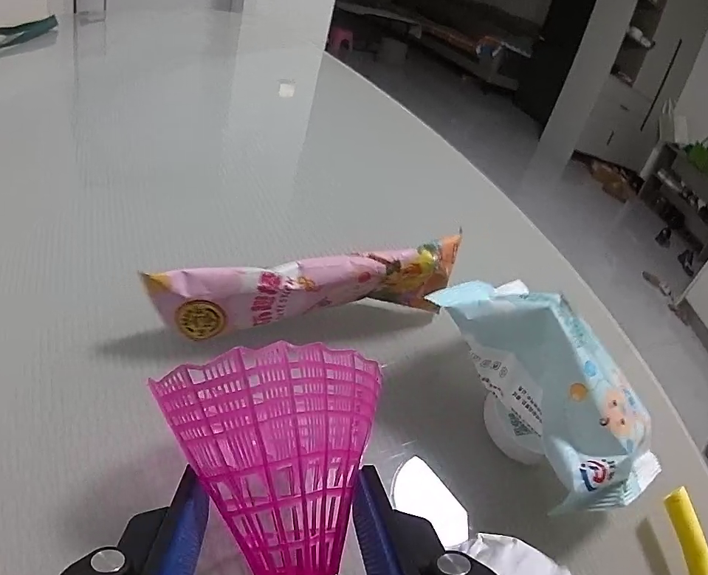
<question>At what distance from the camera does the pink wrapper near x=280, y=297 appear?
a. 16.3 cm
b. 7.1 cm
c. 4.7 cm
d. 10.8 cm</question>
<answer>a.</answer>
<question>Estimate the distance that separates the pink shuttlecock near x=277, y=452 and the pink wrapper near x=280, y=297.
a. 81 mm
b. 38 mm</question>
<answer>a.</answer>
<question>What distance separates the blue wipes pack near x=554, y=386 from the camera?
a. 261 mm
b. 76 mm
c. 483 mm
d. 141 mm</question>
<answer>d.</answer>
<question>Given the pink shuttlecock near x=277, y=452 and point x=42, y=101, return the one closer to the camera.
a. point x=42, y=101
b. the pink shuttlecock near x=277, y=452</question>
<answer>b.</answer>
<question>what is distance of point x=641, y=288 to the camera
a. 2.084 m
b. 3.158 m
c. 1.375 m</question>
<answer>a.</answer>
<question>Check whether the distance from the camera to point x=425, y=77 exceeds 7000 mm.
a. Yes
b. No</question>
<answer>b.</answer>
